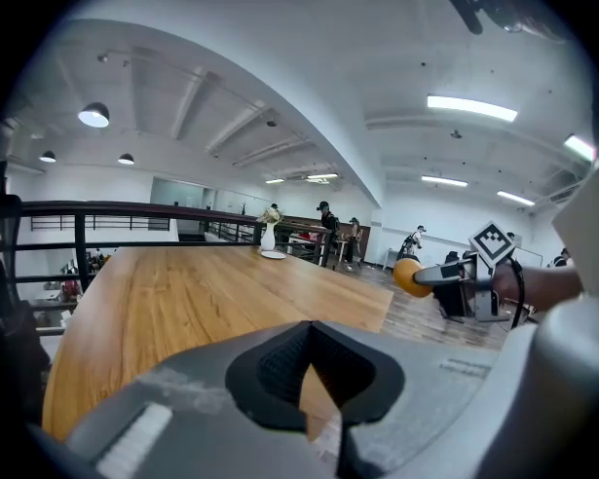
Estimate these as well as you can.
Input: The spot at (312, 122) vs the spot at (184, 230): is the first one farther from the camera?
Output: nope
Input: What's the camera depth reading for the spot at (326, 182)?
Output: approx. 16.4 ft
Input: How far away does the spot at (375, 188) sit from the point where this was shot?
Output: approx. 11.6 ft
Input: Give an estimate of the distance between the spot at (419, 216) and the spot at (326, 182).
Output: approx. 10.7 ft
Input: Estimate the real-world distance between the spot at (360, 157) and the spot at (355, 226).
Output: approx. 7.9 ft
